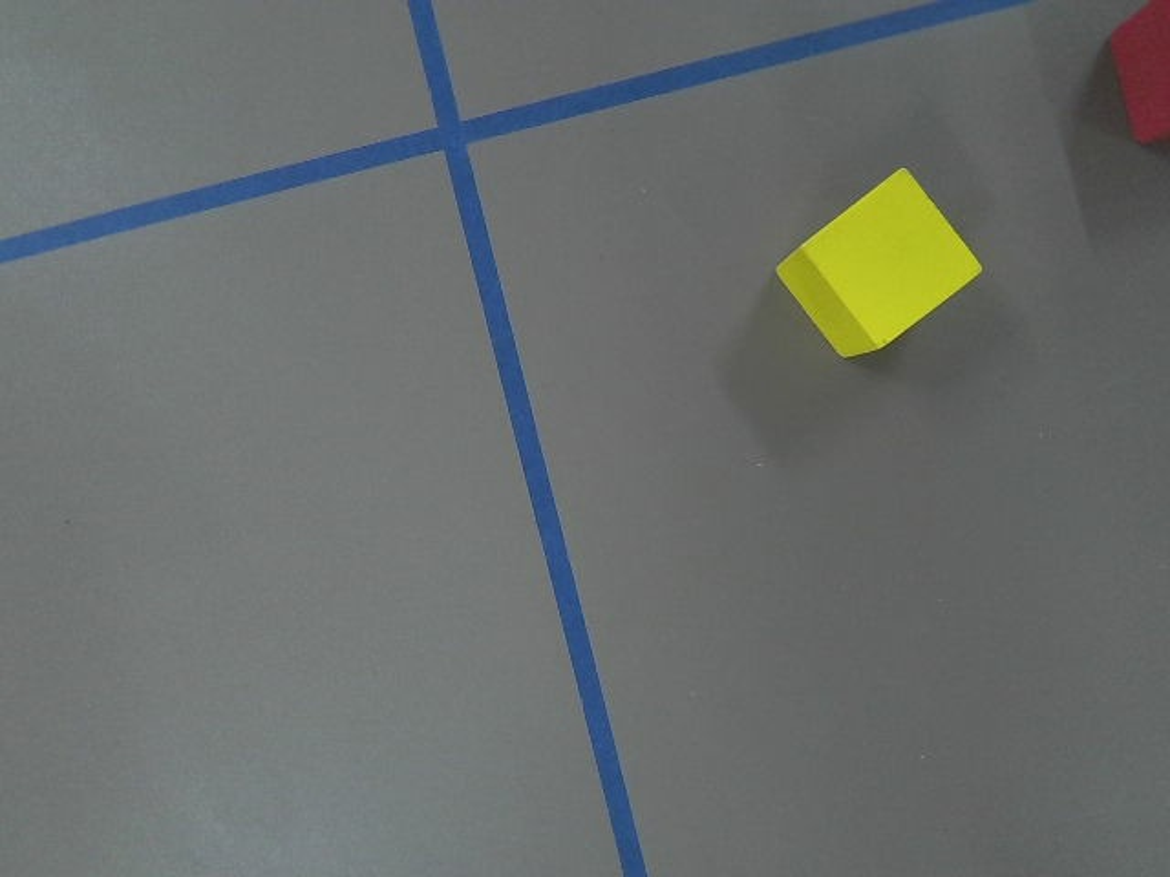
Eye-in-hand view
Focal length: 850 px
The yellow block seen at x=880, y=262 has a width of 6.5 centimeters.
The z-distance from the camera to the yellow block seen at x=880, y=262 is 31.9 centimeters.
